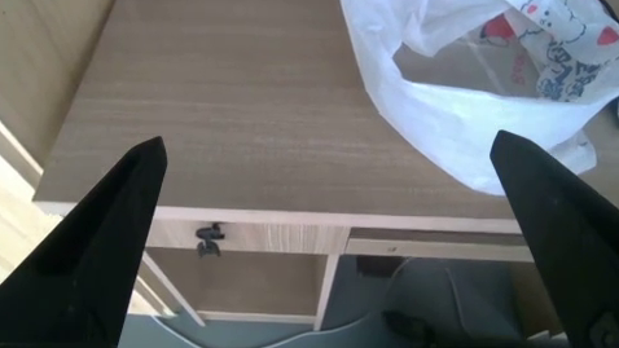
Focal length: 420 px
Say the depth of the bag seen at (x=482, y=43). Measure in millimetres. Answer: 532 millimeters
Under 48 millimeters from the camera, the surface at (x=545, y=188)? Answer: no
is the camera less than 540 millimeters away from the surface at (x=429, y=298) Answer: no
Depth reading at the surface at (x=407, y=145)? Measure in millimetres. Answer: 445 millimeters
